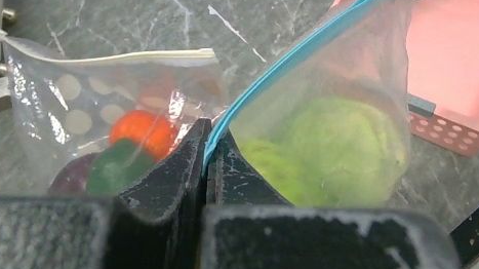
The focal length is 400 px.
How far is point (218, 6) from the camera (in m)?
0.615
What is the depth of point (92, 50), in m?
0.604
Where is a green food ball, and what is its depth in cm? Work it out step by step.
Position in the image: (122, 163)
Edge pixels: (86, 189), (141, 150)
Size in pixels = sqrt((141 - 86)^2 + (189 - 150)^2) = 67 px
True size ≈ 6.0 cm
Distance = focal length * true size / size in pixels = 400 * 6.0 / 67 = 35.8 cm
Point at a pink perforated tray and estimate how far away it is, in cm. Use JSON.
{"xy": [478, 26], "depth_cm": 51.9}
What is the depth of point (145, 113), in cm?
40.2
